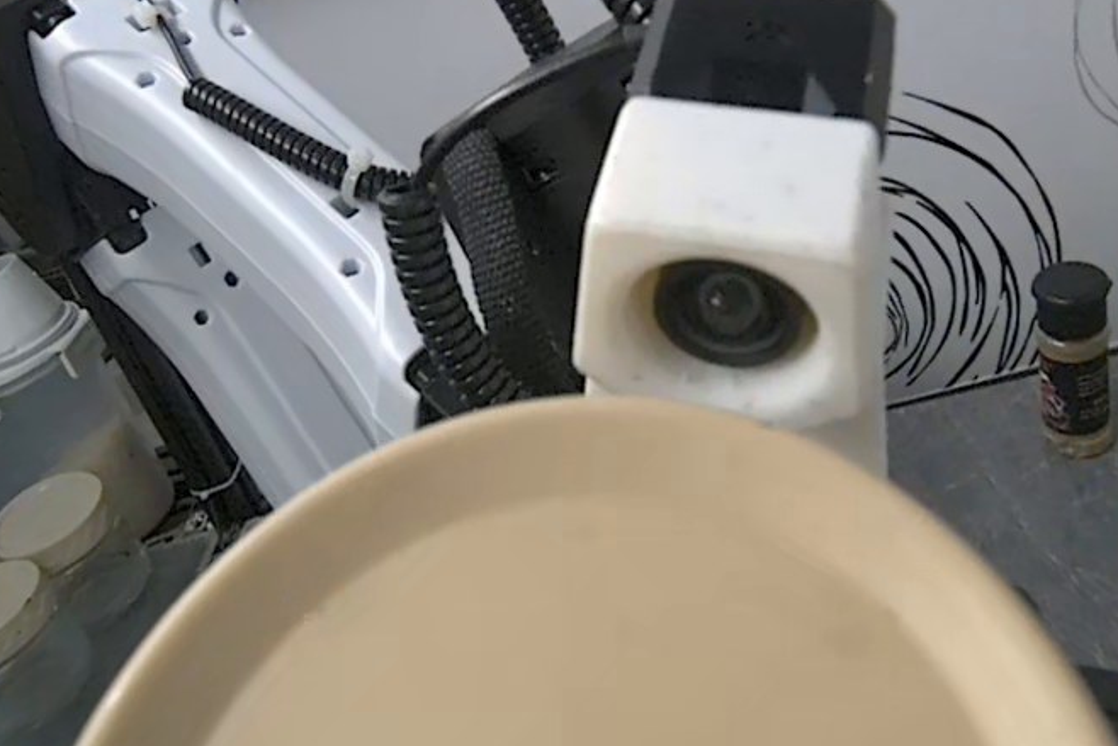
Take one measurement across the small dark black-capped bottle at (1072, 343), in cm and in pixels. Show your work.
True size ≈ 11.2 cm
Opposite edges: (1070, 260), (1077, 455)
Size in the image = √((1077 − 1070)² + (455 − 260)²) = 195 px
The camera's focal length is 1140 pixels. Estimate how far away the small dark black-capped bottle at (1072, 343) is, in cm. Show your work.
Depth = focal length × true size ÷ size in the image = 1140 × 11.2 ÷ 195 = 65.5 cm
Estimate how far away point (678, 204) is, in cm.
12.2
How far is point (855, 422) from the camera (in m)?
0.13
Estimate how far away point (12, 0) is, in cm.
37.6
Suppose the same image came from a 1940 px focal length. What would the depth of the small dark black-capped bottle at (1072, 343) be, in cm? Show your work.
Depth = focal length × true size ÷ size in the image = 1940 × 11.2 ÷ 195 = 111.4 cm
